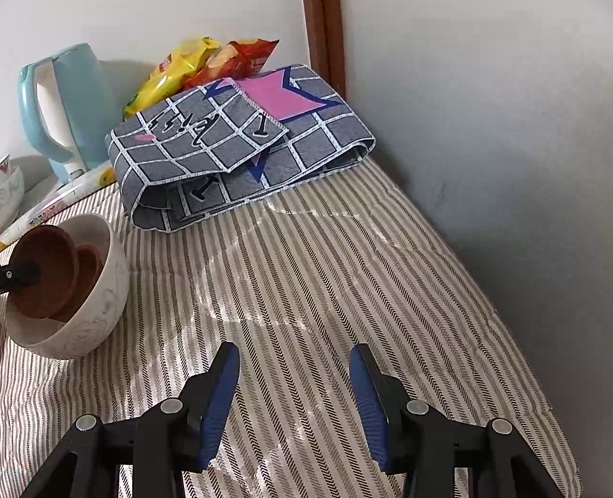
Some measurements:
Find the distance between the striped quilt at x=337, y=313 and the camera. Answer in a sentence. Relative to the camera, the striped quilt at x=337, y=313 sits at a depth of 194 mm.
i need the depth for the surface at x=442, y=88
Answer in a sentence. The distance between the lens and the surface at x=442, y=88 is 290 mm.
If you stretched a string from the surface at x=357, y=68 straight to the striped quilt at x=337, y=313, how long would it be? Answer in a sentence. Taking depth into account, the surface at x=357, y=68 and the striped quilt at x=337, y=313 are 445 mm apart.
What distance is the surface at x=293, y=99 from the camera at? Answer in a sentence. Along the camera's viewing axis, the surface at x=293, y=99 is 300 mm out.
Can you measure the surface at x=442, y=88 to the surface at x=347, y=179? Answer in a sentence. The distance from the surface at x=442, y=88 to the surface at x=347, y=179 is 175 mm.
